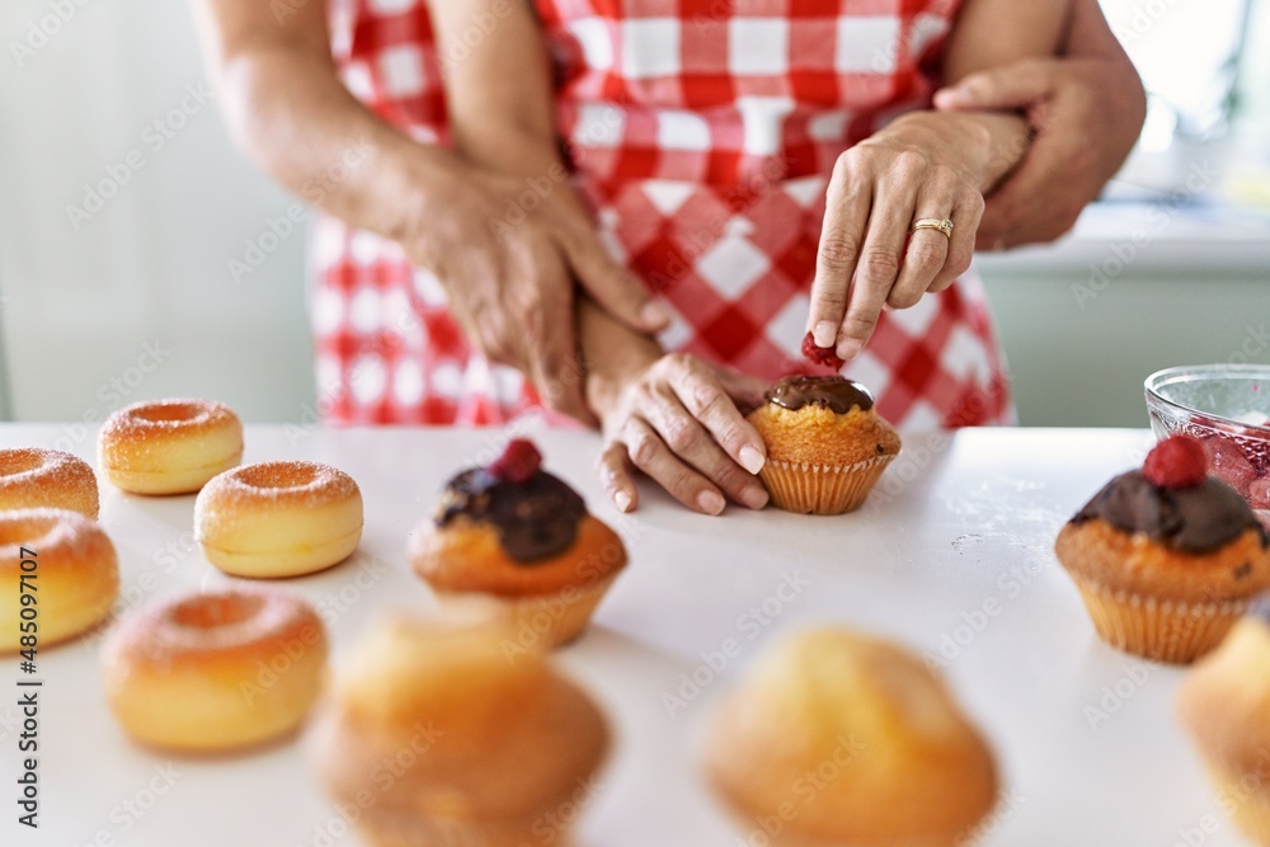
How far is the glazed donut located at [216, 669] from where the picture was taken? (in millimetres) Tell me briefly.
Roughly 572 millimeters.
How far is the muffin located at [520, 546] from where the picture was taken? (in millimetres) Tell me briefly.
Roughly 629 millimeters.
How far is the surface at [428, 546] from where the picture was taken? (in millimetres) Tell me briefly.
Roughly 641 millimeters.
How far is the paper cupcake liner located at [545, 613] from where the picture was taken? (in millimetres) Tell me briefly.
Roughly 630 millimeters.
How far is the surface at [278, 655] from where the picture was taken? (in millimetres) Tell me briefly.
Roughly 583 millimeters.
